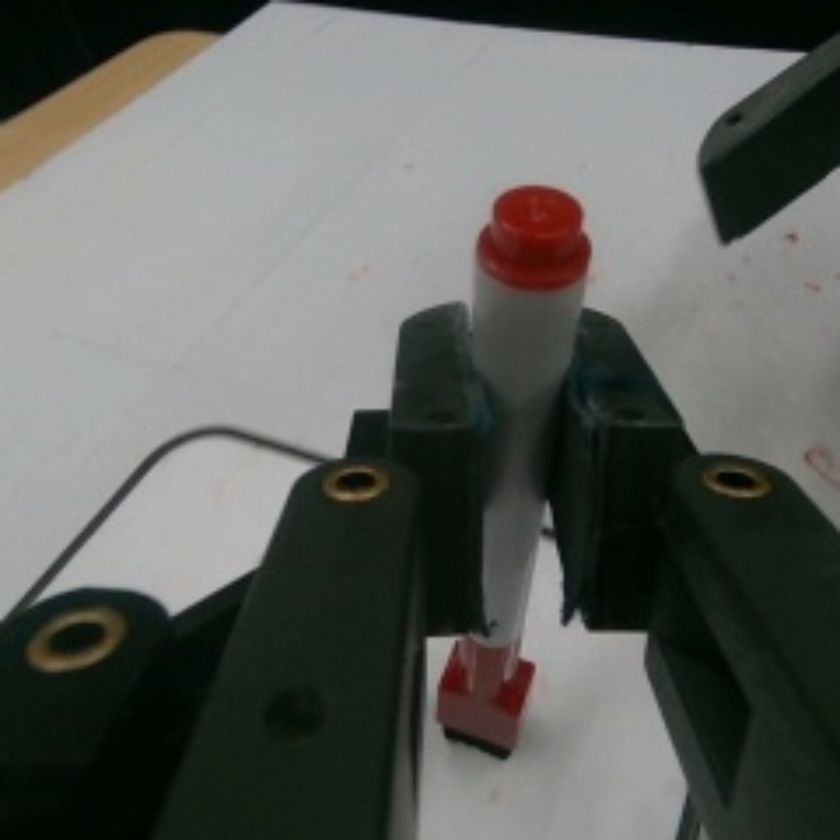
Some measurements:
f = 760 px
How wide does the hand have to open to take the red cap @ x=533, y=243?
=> about 1.2 centimeters
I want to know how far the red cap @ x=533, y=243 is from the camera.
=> about 8.0 centimeters
